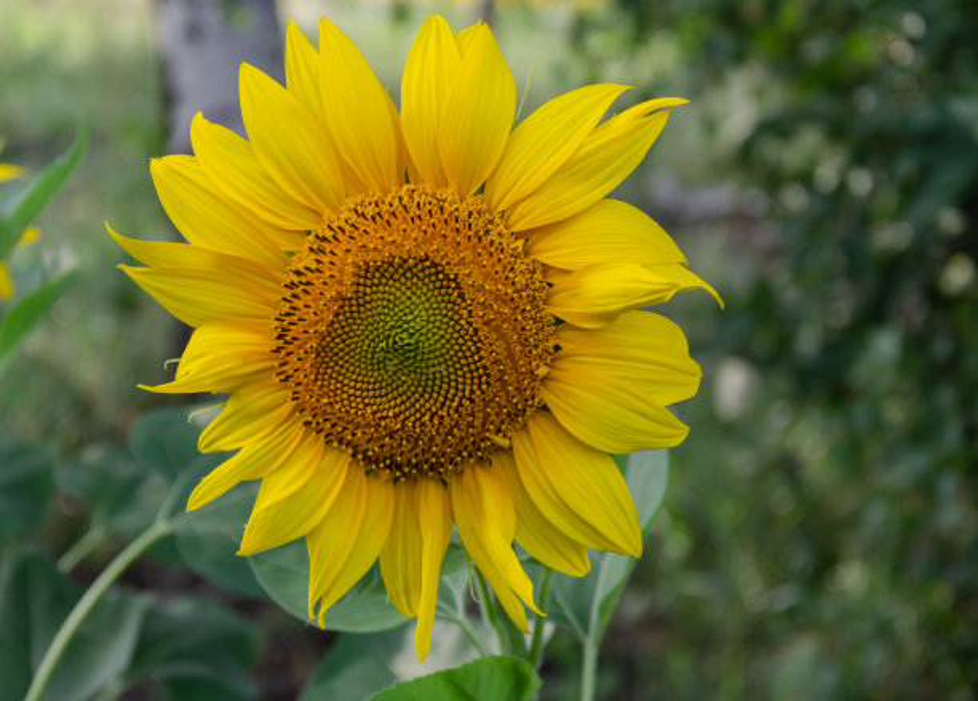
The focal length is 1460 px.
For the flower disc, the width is 88 millimetres.
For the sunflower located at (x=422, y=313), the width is 193 millimetres.
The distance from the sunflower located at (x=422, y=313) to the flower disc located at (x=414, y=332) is 7 millimetres.
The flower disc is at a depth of 458 millimetres.
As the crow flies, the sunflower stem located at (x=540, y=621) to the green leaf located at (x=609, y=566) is 59 millimetres.
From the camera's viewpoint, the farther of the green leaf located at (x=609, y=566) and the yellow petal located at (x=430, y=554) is the green leaf.
